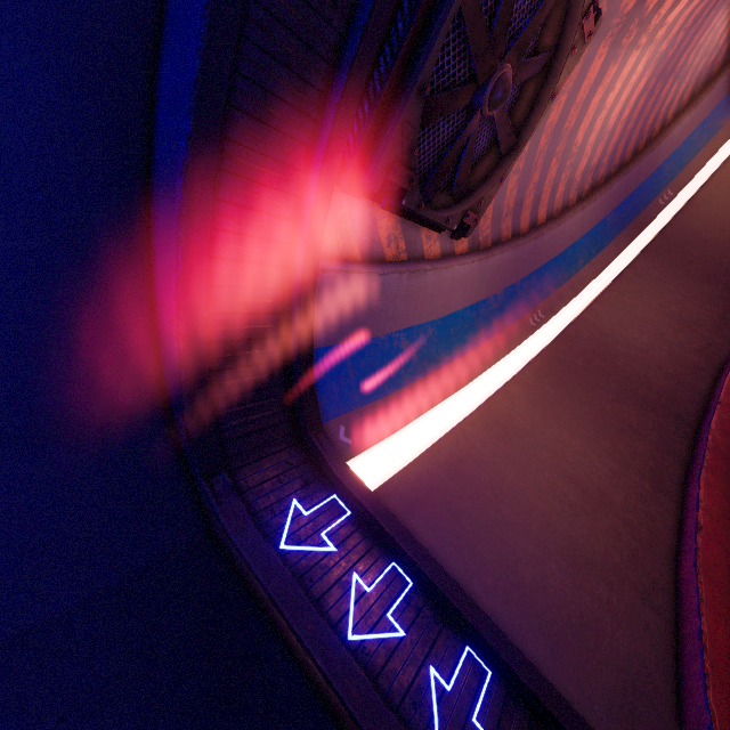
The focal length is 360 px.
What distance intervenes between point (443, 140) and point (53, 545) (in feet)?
30.8

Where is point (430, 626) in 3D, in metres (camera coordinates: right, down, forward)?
(0.92, 3.68, 5.14)

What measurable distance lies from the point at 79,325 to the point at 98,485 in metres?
1.86

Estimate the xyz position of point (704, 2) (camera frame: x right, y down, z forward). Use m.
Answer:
(13.68, -14.60, 14.72)

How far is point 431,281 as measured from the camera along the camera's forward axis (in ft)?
35.5

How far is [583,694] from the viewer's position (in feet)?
19.6

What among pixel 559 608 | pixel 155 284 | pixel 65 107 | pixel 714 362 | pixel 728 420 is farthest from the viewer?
pixel 714 362

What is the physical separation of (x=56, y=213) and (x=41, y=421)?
225 centimetres

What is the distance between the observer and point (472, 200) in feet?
31.8

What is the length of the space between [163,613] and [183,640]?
352 millimetres

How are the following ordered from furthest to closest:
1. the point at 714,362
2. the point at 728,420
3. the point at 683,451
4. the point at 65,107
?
the point at 714,362
the point at 728,420
the point at 683,451
the point at 65,107

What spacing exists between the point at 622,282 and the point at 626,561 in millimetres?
17156

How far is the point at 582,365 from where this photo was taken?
51.8ft

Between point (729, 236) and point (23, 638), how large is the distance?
33.7 meters

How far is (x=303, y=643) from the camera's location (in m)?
4.03

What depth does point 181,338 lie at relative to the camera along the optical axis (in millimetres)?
4668

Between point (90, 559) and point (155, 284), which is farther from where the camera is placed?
point (155, 284)

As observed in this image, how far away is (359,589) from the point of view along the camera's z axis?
510cm

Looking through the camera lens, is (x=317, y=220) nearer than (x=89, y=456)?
No

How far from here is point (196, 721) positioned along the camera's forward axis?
11.0 feet

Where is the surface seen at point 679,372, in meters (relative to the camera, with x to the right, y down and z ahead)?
(14.45, 0.34, 16.78)

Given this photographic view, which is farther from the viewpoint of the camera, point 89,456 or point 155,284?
point 155,284

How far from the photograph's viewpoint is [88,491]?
4090mm
